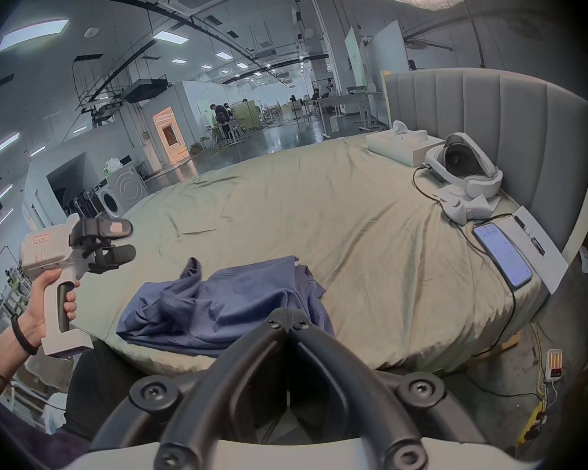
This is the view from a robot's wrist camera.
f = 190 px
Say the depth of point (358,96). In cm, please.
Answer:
Approximately 265.3 centimetres
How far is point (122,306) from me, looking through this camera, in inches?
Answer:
Approximately 13.5 inches
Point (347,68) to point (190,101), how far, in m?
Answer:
Approximately 5.272 metres
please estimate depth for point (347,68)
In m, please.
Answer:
Approximately 3.998 metres
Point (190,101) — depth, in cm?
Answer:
Approximately 510.7 centimetres
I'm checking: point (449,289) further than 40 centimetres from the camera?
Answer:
No
